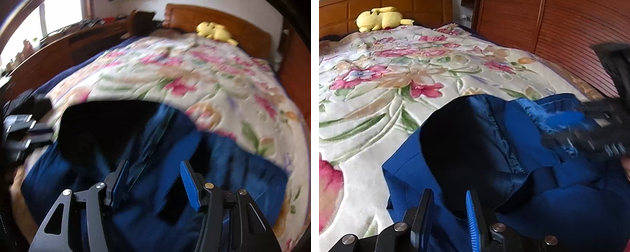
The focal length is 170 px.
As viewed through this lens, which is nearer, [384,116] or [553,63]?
[384,116]

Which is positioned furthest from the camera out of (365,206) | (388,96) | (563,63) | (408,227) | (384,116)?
(563,63)

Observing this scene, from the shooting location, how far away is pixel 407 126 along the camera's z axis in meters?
0.288

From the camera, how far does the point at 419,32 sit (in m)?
1.114

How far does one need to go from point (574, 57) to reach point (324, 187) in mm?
1154

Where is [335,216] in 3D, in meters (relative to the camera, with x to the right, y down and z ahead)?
(-0.156, 0.098, 0.129)

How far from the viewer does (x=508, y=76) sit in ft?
1.986

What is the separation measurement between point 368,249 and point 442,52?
2.639ft

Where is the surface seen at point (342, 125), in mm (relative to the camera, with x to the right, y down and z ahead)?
(-240, -11, 253)

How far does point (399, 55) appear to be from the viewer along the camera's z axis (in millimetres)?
673

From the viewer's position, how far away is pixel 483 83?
1.627 ft

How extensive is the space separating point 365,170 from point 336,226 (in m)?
0.088

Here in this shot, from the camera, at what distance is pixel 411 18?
1.329m

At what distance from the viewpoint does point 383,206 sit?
0.159 metres

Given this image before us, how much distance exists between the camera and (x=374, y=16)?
0.972 meters

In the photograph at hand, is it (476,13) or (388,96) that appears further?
(476,13)

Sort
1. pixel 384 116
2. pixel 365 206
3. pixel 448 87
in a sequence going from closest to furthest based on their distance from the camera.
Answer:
pixel 365 206 < pixel 384 116 < pixel 448 87

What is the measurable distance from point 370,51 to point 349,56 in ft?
0.373

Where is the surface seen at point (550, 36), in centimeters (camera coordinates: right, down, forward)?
(49.5, -58.4, 92.5)

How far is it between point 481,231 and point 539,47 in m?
1.195

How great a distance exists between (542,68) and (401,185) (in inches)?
29.26

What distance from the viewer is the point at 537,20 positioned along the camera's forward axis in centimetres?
95.6

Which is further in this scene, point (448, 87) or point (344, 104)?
point (448, 87)
